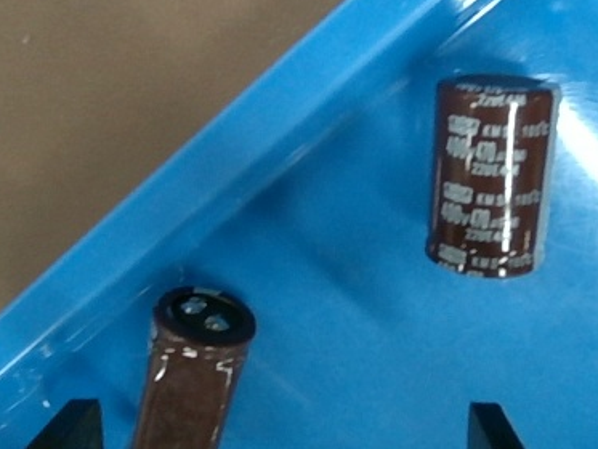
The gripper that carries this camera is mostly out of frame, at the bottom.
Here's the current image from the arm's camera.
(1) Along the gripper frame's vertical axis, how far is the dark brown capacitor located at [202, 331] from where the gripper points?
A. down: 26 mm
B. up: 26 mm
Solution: B
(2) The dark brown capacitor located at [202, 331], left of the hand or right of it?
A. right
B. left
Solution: B
